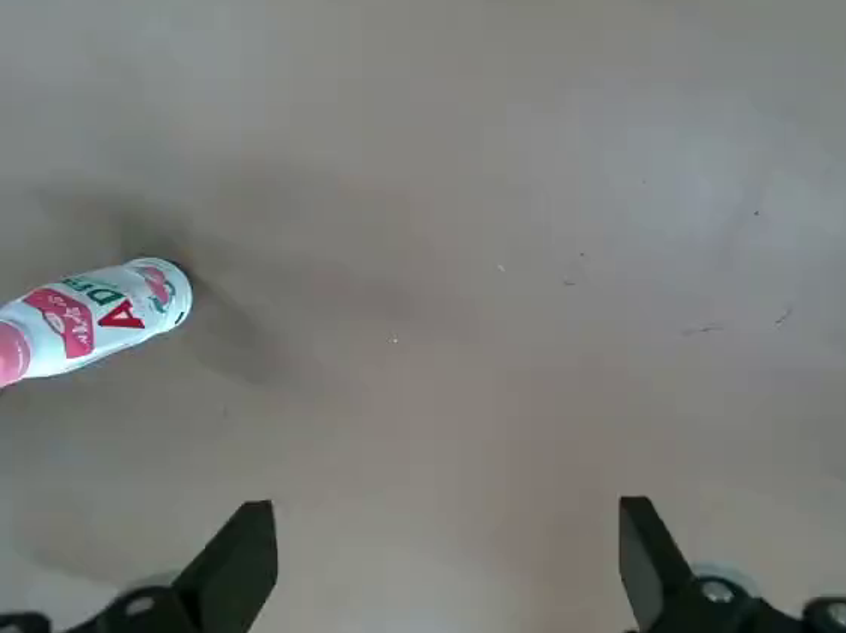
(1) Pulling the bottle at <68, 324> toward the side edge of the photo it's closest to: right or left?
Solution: left
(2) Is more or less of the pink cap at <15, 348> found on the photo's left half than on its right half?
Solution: more
